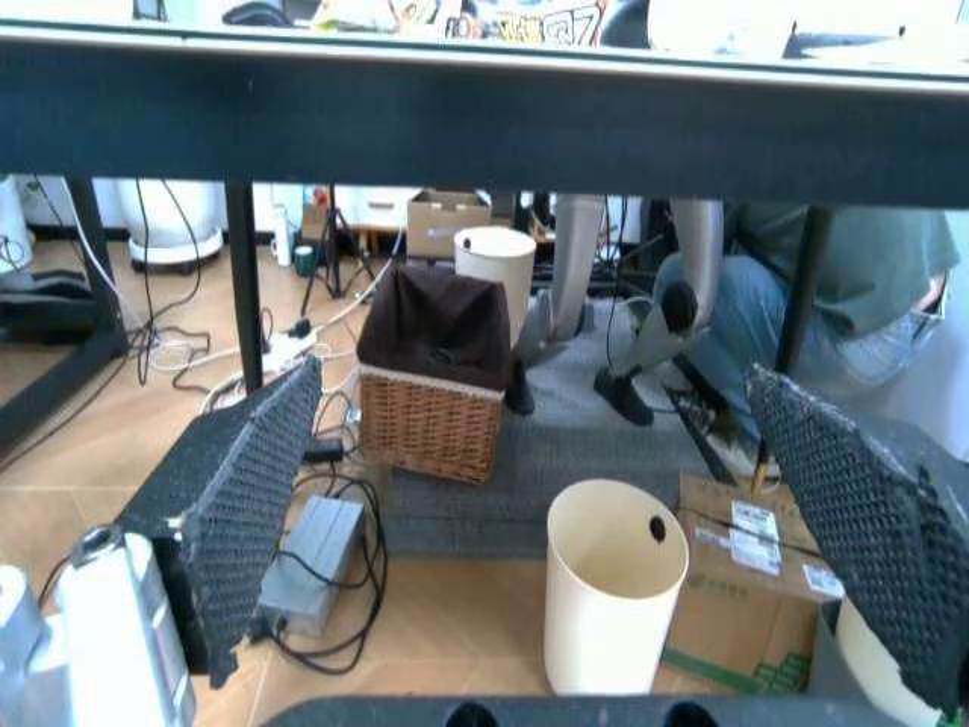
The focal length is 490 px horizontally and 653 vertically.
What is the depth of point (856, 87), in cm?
21.4
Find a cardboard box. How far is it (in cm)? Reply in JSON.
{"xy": [750, 583], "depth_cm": 81.7}
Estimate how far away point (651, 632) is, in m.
0.742
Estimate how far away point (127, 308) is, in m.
1.980
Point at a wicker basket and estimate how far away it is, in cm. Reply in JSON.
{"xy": [435, 408], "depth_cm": 105.0}
